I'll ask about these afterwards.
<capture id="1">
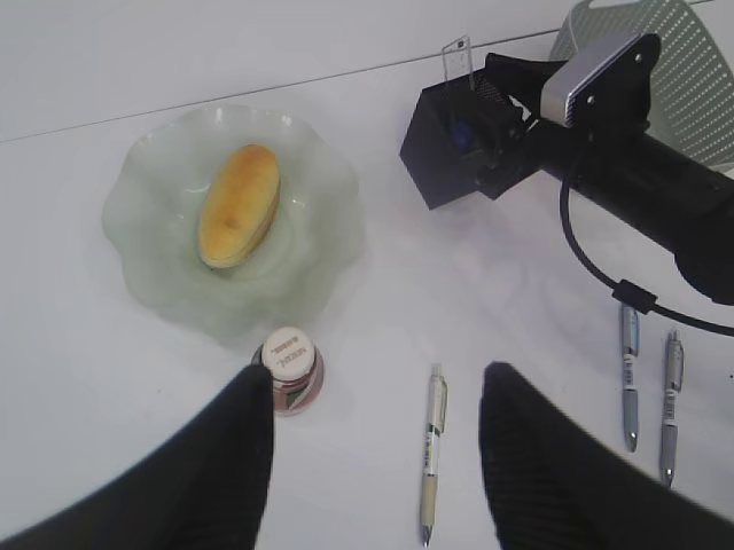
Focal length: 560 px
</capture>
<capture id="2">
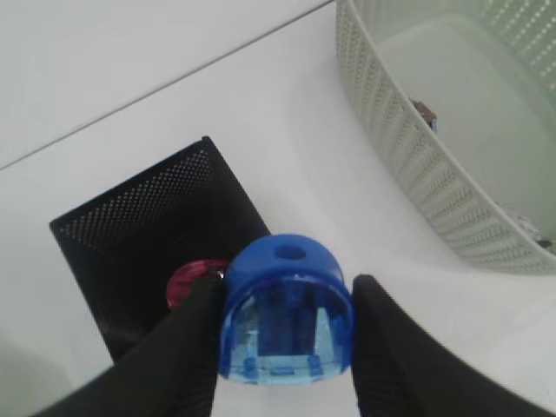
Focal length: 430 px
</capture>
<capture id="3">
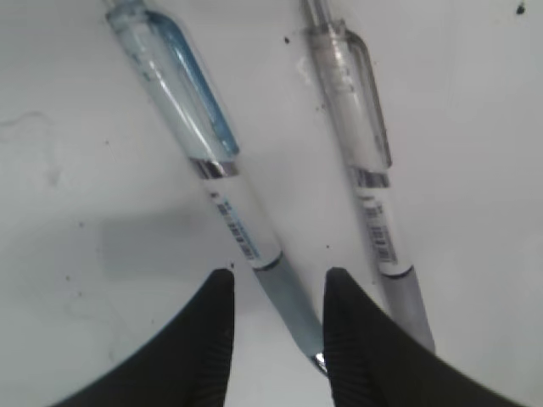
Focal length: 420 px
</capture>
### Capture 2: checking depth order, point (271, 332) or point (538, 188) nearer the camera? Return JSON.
{"result": "point (271, 332)"}

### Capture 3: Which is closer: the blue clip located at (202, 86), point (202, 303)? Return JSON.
{"result": "point (202, 303)"}

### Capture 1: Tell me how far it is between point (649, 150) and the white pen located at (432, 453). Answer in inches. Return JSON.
{"result_in": 11.6}

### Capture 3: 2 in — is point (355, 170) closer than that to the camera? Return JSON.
{"result": false}

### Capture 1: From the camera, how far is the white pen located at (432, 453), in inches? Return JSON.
{"result_in": 19.1}

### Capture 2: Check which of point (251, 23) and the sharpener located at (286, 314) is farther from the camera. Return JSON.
{"result": "point (251, 23)"}

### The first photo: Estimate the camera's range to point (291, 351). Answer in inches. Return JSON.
{"result_in": 13.4}

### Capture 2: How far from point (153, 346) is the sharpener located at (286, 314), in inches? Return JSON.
{"result_in": 1.3}

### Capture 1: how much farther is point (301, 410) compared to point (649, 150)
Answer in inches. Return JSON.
{"result_in": 4.0}

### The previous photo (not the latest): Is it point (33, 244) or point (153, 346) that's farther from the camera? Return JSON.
{"result": "point (33, 244)"}

